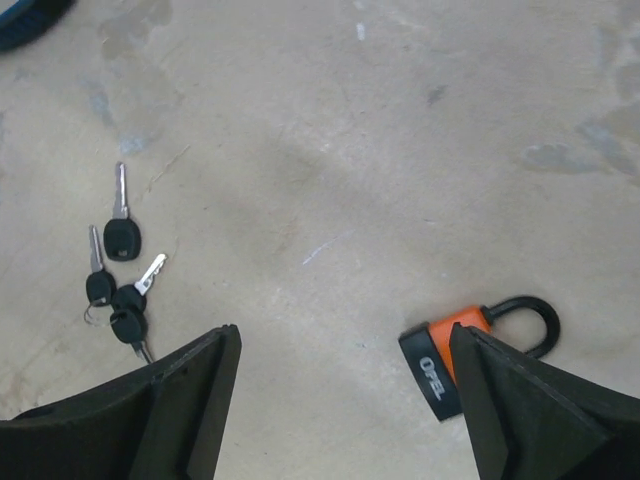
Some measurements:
Depth to pixel (577, 356), please. Reply in plain English. Answer: 19.9 centimetres.
Is pixel (314, 175) more than 13 centimetres from where the picture was taken? (yes/no) Answer: Yes
How far back from the lens is pixel (297, 407)? Reply in plain English. Answer: 25.6 centimetres, roughly.
Pixel (39, 170) and pixel (577, 356): distance? Reply in plain English. Answer: About 35.7 centimetres.
